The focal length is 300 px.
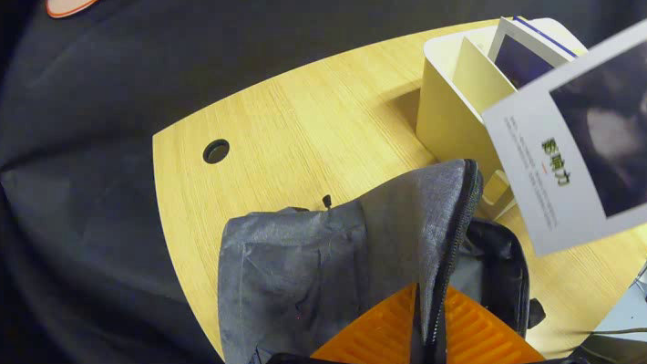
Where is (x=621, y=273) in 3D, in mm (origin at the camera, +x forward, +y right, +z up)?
(273, 478, -195)

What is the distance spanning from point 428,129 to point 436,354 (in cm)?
41.4

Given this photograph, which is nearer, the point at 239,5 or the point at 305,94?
the point at 239,5

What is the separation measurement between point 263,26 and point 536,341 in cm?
76.1

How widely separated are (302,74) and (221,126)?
21.9cm

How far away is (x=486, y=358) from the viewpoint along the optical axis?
67 mm

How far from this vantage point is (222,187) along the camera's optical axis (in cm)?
50.0

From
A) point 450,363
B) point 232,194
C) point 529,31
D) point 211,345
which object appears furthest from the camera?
point 232,194

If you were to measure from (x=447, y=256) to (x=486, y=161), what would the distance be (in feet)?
0.879

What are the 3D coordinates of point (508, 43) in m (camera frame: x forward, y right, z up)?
(0.305, 0.242, 0.227)

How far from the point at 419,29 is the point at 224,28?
19.11 inches

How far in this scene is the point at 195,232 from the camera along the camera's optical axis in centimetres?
46.5

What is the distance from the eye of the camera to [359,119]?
527 millimetres

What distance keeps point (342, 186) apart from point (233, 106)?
0.331 metres

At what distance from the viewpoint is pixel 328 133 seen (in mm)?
520

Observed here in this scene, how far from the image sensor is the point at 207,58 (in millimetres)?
495

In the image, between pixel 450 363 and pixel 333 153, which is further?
pixel 333 153

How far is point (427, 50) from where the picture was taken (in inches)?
13.37

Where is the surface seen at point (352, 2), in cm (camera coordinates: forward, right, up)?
(50.2, 2.5, 41.9)

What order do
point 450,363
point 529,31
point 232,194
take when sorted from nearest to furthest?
point 450,363 < point 529,31 < point 232,194

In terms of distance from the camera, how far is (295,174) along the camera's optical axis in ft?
1.595

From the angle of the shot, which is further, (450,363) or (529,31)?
(529,31)

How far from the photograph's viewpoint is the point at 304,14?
496mm
